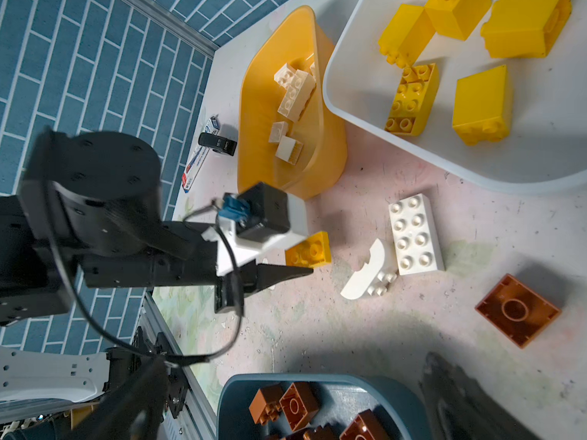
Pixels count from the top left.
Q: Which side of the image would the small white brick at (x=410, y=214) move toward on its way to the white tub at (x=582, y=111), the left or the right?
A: Right.
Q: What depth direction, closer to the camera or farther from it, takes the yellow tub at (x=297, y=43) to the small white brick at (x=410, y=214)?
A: Closer.
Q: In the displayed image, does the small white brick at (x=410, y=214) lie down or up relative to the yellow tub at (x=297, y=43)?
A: Down.
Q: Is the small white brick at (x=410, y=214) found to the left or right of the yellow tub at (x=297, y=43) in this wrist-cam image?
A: Right.
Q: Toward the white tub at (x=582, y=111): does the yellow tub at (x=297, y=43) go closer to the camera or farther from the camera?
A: Closer.
